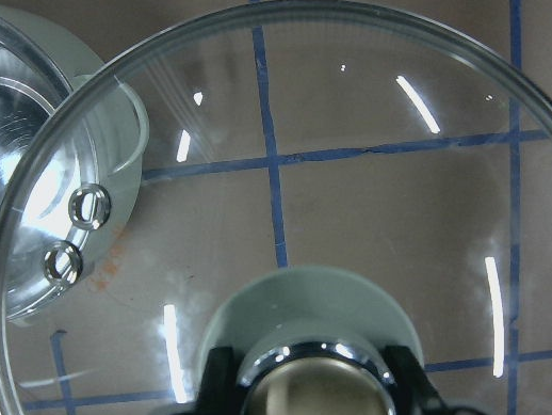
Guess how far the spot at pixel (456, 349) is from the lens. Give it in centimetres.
Approximately 52 centimetres.

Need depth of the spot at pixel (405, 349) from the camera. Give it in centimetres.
The depth is 15 centimetres.

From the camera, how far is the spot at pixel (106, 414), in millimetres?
Roughly 536 millimetres from the viewpoint.

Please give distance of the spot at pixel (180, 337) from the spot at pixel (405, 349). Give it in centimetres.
About 40 centimetres, straight-line.

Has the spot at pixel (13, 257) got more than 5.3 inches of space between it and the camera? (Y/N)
Y

